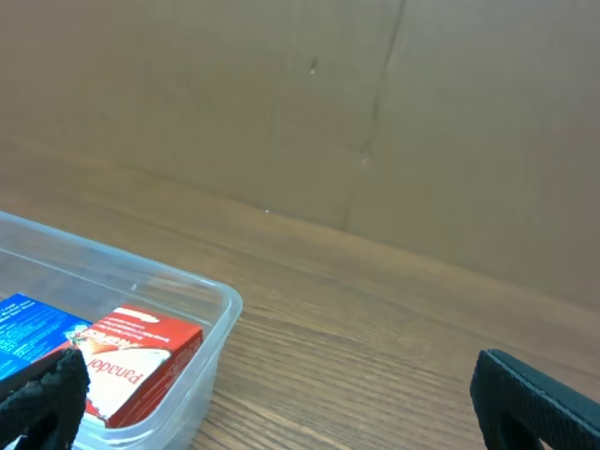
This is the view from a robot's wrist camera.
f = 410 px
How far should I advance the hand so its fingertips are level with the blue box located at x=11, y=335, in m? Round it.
0.16 metres
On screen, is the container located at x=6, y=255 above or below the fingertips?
above
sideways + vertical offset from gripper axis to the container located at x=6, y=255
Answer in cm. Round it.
left by 22 centimetres; down by 9 centimetres
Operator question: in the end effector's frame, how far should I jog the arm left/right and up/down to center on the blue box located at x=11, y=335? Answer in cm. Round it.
left by 19 centimetres; down by 12 centimetres
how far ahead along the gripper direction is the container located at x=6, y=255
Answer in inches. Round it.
9 inches
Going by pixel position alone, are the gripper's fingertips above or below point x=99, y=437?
above
